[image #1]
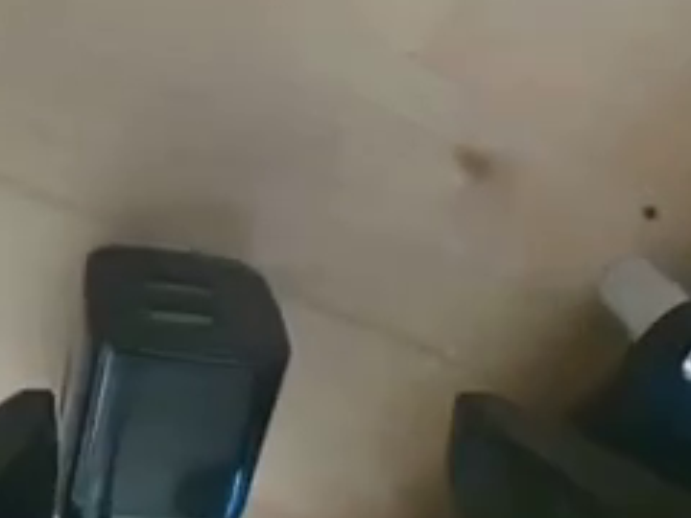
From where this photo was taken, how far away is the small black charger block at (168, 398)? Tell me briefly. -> It's 126 millimetres away.
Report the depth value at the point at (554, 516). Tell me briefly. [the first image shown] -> It's 88 millimetres away.
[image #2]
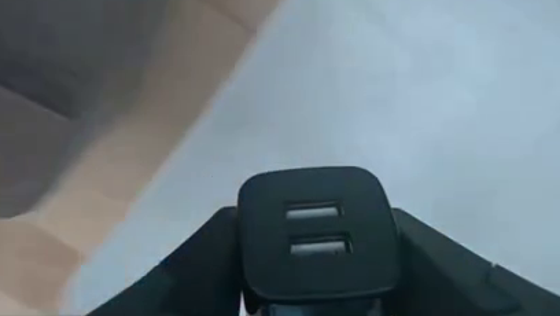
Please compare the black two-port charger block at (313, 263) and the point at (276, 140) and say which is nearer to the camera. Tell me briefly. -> The black two-port charger block at (313, 263), I think.
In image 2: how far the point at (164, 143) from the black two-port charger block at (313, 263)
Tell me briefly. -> Straight line: 135 millimetres.
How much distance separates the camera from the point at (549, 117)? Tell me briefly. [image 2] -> That's 197 millimetres.
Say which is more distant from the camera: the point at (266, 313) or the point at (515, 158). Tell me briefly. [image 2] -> Looks like the point at (515, 158).
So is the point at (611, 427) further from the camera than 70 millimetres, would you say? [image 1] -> yes
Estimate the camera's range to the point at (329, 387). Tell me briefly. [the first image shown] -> The camera is 180 millimetres from the point at (329, 387).
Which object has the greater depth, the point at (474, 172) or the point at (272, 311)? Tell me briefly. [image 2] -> The point at (474, 172), it's more distant.
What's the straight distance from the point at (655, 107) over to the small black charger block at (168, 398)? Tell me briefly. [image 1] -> About 95 millimetres, straight-line.
